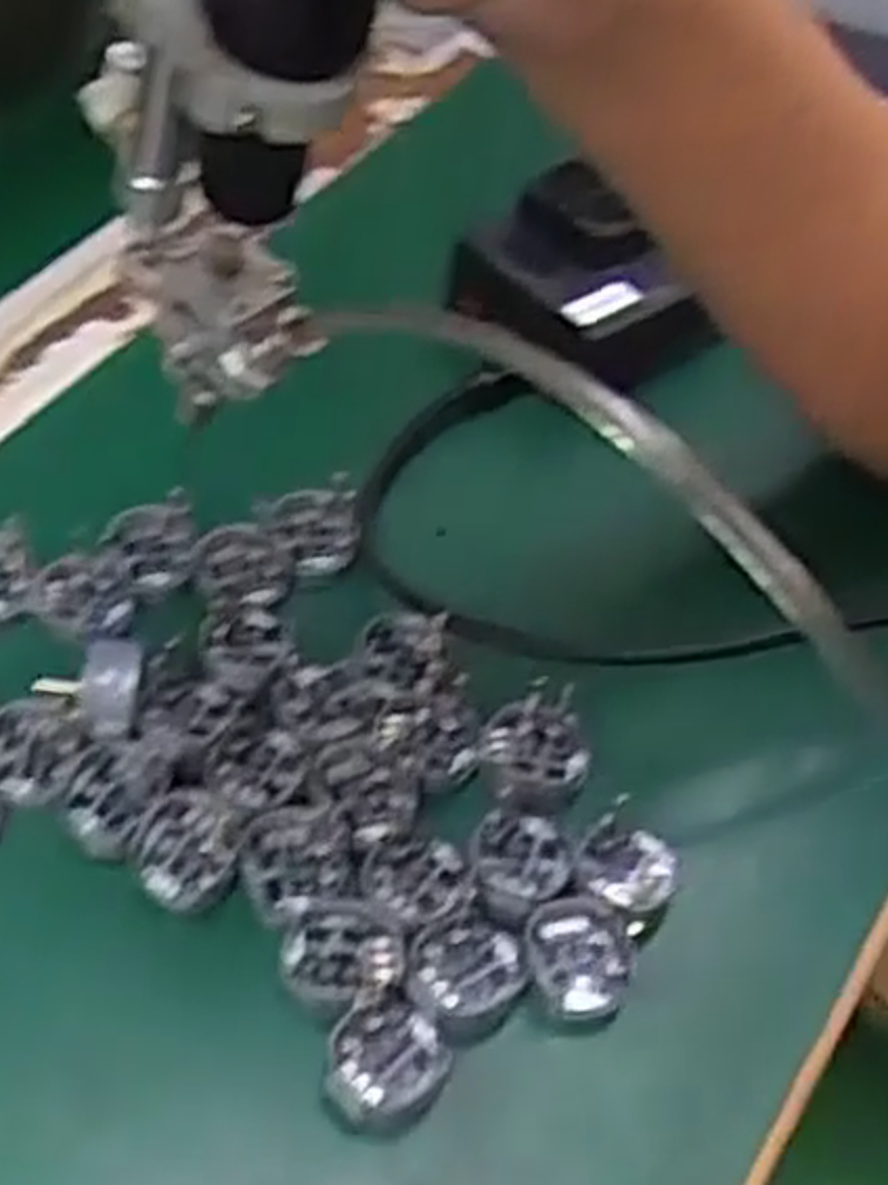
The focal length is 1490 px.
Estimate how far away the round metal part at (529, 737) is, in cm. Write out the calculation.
Endpoints: (542, 678), (542, 813)
Actual size ≈ 3.6 cm
Size in the image = 813 − 678 = 135 px
Distance = focal length × actual size / size in the image = 1490 × 3.6 / 135 = 39.7 cm
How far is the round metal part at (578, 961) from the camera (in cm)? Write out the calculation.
Endpoints: (578, 894), (578, 1027)
Actual size ≈ 3.2 cm
Size in the image = 1027 − 894 = 133 px
Distance = focal length × actual size / size in the image = 1490 × 3.2 / 133 = 35.8 cm
